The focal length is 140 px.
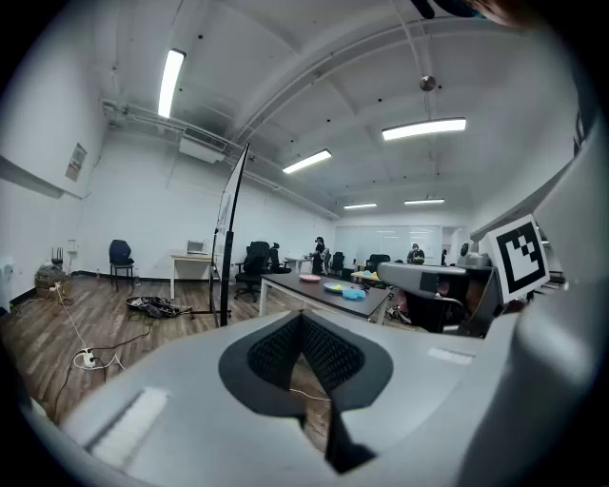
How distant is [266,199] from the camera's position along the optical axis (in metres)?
4.351

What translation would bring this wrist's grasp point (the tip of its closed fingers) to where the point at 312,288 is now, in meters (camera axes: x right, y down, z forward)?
(0.093, 0.418, 1.236)

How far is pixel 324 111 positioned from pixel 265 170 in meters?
2.449

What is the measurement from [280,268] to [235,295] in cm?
164.6

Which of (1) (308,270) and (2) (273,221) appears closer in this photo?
(2) (273,221)

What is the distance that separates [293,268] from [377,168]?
441.7 centimetres

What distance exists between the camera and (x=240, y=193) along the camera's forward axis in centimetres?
370.4

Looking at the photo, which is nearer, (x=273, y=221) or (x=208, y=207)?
(x=208, y=207)

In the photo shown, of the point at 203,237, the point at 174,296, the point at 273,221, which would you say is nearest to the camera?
the point at 174,296

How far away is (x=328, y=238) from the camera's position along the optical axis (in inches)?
272.88

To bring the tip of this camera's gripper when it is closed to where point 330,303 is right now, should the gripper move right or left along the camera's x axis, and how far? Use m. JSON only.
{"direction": "right", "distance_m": 0.203}

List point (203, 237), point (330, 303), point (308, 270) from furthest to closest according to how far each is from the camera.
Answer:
point (308, 270) > point (203, 237) > point (330, 303)

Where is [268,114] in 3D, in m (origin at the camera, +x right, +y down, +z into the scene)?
(-0.667, -2.526, 2.301)

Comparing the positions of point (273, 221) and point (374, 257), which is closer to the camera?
point (374, 257)

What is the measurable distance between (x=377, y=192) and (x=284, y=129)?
4.740 metres

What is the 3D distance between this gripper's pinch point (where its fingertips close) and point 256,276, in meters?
2.991

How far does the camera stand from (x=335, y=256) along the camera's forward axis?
20.867 feet

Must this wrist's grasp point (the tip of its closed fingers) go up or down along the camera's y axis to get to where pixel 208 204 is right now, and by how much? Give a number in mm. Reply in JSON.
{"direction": "up", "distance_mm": 918}

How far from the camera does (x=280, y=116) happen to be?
245.1cm

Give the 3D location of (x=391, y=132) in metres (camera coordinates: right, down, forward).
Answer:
(1.283, -1.547, 1.578)

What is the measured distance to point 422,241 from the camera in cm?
444.1

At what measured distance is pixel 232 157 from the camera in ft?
9.697

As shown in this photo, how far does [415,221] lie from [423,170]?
6.679ft

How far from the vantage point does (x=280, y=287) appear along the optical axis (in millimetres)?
1416

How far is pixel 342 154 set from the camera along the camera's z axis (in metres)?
3.610

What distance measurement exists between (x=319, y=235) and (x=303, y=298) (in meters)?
5.272

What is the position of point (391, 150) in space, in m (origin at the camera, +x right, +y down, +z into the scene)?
(2.345, -2.351, 3.052)
